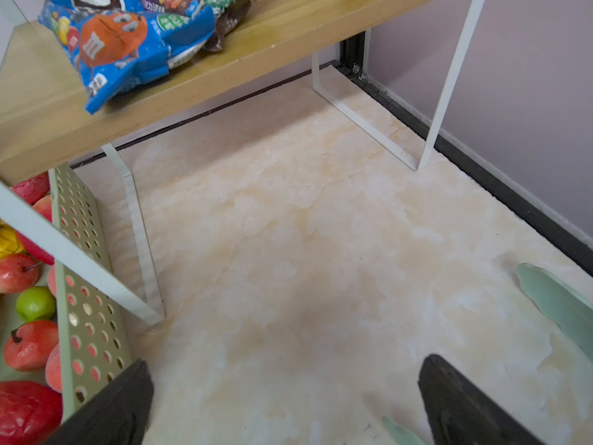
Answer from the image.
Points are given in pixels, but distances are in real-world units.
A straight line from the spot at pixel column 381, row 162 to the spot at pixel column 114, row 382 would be 29.1cm long.
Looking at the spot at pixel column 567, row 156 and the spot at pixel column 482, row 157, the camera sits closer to the spot at pixel column 567, row 156.
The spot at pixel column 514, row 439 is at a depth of 6.3cm.
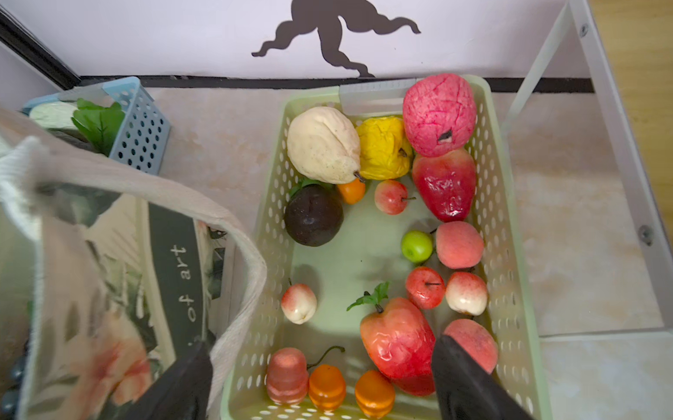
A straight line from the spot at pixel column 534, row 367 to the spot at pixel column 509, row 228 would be 8.6cm long.
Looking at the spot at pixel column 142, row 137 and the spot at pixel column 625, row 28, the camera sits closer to the spot at pixel column 625, row 28.
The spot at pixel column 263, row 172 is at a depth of 38.4cm.
